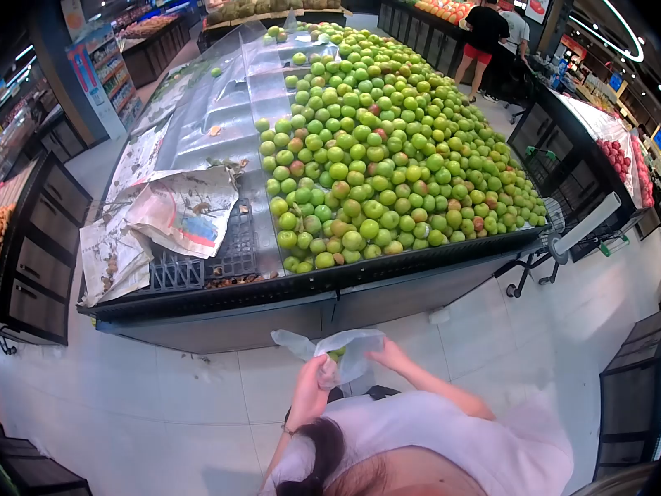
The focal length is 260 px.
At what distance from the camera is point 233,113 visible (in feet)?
1.966

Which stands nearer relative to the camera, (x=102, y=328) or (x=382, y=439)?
(x=382, y=439)

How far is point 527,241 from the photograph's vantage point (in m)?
0.664

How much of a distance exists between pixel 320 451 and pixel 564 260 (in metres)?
0.884

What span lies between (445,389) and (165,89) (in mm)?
1616

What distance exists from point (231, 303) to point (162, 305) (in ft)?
0.601

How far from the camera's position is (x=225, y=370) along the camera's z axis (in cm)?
122.5

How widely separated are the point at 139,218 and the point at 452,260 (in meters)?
0.825

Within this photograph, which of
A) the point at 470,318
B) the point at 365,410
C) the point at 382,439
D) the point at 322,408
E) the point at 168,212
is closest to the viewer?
the point at 382,439

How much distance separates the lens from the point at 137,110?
2.016m

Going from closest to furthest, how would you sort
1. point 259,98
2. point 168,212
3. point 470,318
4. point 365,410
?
1. point 365,410
2. point 168,212
3. point 259,98
4. point 470,318

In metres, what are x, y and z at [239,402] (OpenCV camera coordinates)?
(-0.495, 0.841, 1.135)

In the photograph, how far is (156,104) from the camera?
0.856 meters

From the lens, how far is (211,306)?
594mm

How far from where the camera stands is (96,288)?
1.547ft

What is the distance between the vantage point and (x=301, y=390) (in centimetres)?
34.1

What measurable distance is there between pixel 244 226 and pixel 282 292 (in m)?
0.186

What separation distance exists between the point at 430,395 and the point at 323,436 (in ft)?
0.520

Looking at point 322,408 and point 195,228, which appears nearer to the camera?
point 322,408

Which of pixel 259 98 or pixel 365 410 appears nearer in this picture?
pixel 365 410

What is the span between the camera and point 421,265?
64.9cm

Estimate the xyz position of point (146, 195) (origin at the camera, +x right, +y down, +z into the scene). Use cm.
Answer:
(-47.0, -13.9, 51.8)

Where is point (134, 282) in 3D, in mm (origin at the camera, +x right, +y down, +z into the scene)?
(-503, 84, 506)
